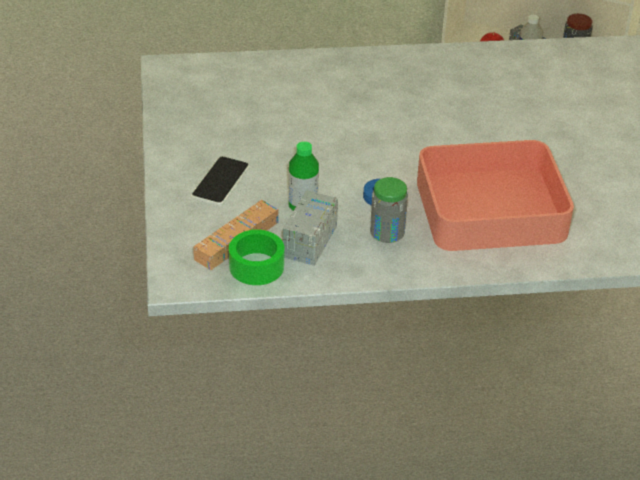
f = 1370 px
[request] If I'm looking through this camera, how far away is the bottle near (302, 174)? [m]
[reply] Roughly 2.61 metres.
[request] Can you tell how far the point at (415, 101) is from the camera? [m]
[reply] Roughly 2.97 metres.
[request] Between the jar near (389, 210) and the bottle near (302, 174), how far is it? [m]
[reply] Roughly 0.19 metres.
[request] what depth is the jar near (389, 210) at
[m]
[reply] Roughly 2.55 metres.
